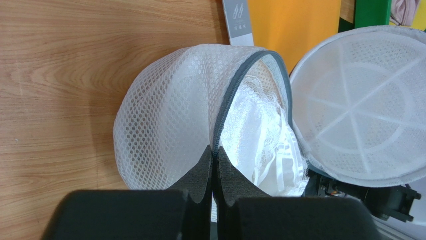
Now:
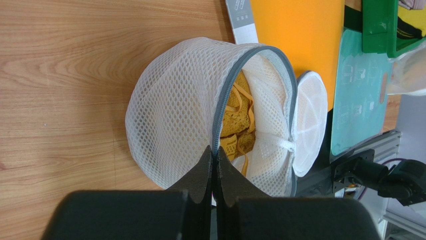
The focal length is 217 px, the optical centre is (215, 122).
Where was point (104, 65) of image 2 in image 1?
[88, 74]
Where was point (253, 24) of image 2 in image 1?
[250, 34]
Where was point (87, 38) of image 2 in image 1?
[70, 43]
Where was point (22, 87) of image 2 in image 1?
out of view
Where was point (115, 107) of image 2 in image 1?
[100, 119]
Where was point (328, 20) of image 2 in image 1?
[324, 32]
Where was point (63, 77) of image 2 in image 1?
[39, 86]
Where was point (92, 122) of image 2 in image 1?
[72, 136]
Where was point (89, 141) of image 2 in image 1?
[69, 157]
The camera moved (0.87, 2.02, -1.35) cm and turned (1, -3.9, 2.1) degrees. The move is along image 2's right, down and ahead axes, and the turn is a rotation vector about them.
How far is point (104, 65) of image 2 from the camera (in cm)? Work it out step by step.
Same point in image 1: (88, 74)
Lens distortion: small
Without the rotation = (88, 74) rotated by (-1, 3.9, -2.1) degrees = (106, 84)
Disparity in y = 84 − 65 = 19 px
Pixels from centre = 84 − 122 = -38 px
Depth = (focal length × move down − pixels from centre × move ahead) ÷ disparity = (217 × 2.02 − (-38) × (-1.35)) ÷ 19 = (438.34 − 51.3) ÷ 19 = 387.04 ÷ 19 = 20.4 cm
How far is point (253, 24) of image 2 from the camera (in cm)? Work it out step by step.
Same point in image 1: (250, 34)
Lens distortion: small
Without the rotation = (250, 34) rotated by (-1, 3.9, -2.1) degrees = (262, 36)
Disparity in y = 36 − 24 = 12 px
Pixels from centre = 36 − 122 = -86 px
Depth = (focal length × move down − pixels from centre × move ahead) ÷ disparity = (217 × 2.02 − (-86) × (-1.35)) ÷ 12 = (438.34 − 116.1) ÷ 12 = 322.24 ÷ 12 = 26.9 cm
